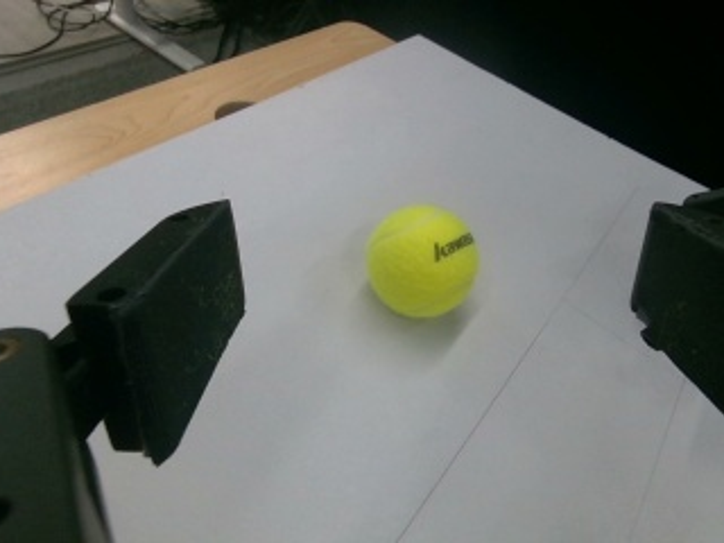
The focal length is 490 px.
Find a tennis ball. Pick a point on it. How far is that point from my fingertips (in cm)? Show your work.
Where the fingertips would meet: at (428, 250), depth ≈ 10.8 cm
Tennis ball: at (421, 250), depth ≈ 26.4 cm
Forward = object depth − fingertip depth = 26.4 − 10.8 = 15.6 cm
Right of the fingertips ≈ 0.3 cm
Down from the fingertips ≈ -0.7 cm
Total distance = √(forward² + right² + down²) = √(15.6² + 0.3² + (-0.7)²) = 15.6 cm
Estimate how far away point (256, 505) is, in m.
0.22
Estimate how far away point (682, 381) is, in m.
0.32
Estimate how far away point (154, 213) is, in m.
0.32
